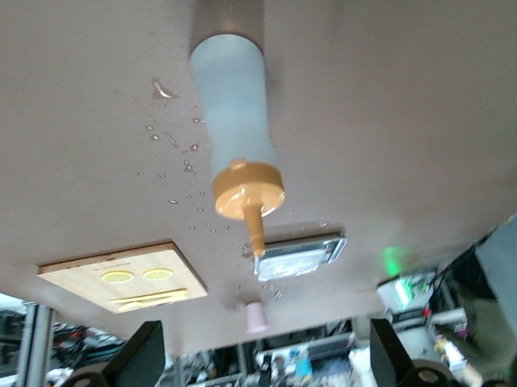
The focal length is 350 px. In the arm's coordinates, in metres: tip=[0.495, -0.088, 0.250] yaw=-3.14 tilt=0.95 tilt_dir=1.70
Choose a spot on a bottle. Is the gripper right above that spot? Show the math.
Bottle: at (236, 132)
Where the gripper would land: (220, 3)
Offset right in the image ≈ -0.002 m
Offset up in the image ≈ -0.036 m
Image right, in the arm's axes = (cos(yaw), sin(yaw)) = (cos(-3.14), sin(-3.14)) = (-1.000, -0.002)
Image up, in the arm's axes = (-sin(yaw), cos(yaw)) = (0.002, -1.000)
Move = offset right × image right + offset up × image up = -0.002 × (-1.000, -0.002) + (-0.036) × (0.002, -1.000) = (0.002, 0.036) m
Target = tip + move = (0.495, -0.088) + (0.002, 0.036) = (0.497, -0.052) m
Length of the move = √(0.002² + 0.036²) = 0.036 m
Lined up (within 0.02 m)? 0.036 ≥ 0.02, so no
